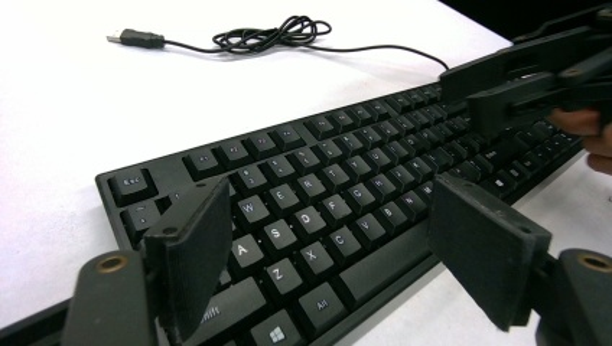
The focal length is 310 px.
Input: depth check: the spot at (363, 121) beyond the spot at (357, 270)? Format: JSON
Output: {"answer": true}
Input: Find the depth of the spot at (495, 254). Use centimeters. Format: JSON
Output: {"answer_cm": 6.5}
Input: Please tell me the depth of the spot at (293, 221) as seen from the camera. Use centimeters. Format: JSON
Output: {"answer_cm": 16.6}
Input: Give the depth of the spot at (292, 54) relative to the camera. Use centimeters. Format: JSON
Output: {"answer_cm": 32.3}
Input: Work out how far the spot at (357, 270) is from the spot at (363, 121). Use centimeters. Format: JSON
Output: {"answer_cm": 11.8}
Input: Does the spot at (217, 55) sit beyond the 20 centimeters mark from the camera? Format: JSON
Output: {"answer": true}
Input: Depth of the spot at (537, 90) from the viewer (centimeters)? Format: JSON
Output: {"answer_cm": 16.1}
